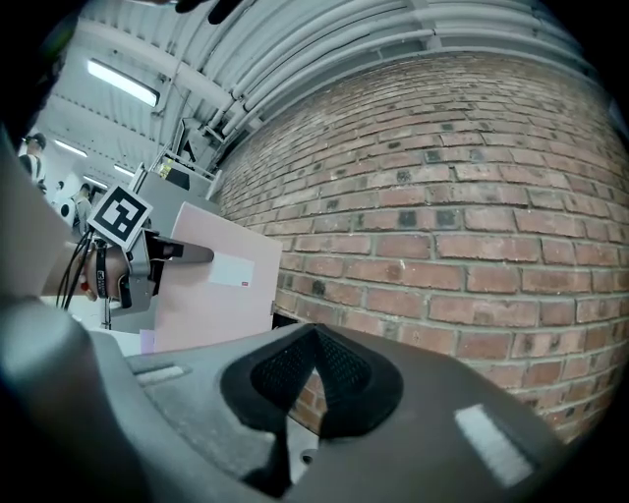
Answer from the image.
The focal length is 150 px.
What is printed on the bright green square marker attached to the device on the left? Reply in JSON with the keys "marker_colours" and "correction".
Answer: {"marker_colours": ["black", "white"], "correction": "The square marker isn't bright green; it has a black-and-white pattern."}
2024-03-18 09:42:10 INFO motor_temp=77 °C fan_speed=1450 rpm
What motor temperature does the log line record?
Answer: 77 °C
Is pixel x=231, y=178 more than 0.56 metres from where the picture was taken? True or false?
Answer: True
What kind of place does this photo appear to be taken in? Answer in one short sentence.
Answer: It is an indoor room with exposed pipes along the ceiling.
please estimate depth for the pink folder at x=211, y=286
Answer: About 0.232 metres
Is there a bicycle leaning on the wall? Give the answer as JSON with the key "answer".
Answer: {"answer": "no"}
